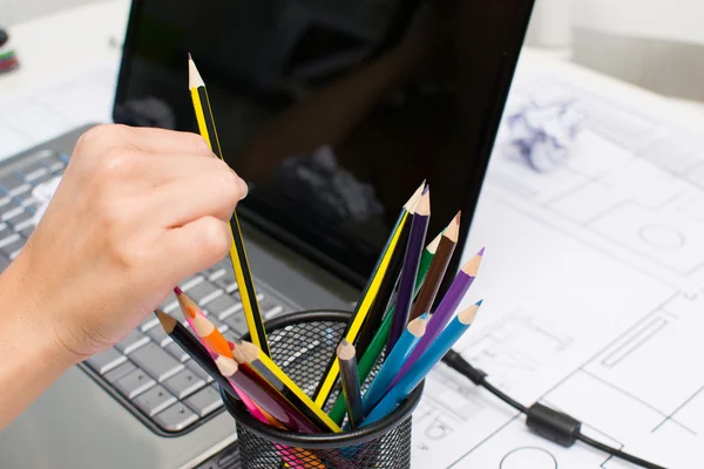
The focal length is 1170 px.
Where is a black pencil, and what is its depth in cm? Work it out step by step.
Position in the image: (351, 382)
Opposite edges: (344, 339), (357, 427)
Span in the image = sqrt((357 - 344)^2 + (427 - 339)^2) = 89 px
Real span: about 3.5 cm
Depth = focal length * real span / span in the image = 1170 * 3.5 / 89 = 46.0 cm
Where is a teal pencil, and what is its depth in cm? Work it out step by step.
Position in the image: (424, 364)
Opposite edges: (365, 425), (480, 301)
Span in the image = sqrt((480 - 365)^2 + (425 - 301)^2) = 169 px
Real span: about 6.7 cm
Depth = focal length * real span / span in the image = 1170 * 6.7 / 169 = 46.4 cm
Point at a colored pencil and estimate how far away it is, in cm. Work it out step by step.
Position in the image: (235, 221)
Opposite edges: (190, 56), (268, 354)
Span in the image = sqrt((268 - 190)^2 + (354 - 56)^2) = 308 px
Real span: about 13.2 cm
Depth = focal length * real span / span in the image = 1170 * 13.2 / 308 = 50.1 cm
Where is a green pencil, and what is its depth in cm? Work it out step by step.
Position in the image: (384, 334)
Opposite edges: (332, 419), (440, 233)
Span in the image = sqrt((440 - 332)^2 + (419 - 233)^2) = 215 px
Real span: about 9.3 cm
Depth = focal length * real span / span in the image = 1170 * 9.3 / 215 = 50.6 cm
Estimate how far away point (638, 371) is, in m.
0.665
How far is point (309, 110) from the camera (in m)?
0.735
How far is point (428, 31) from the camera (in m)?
0.649
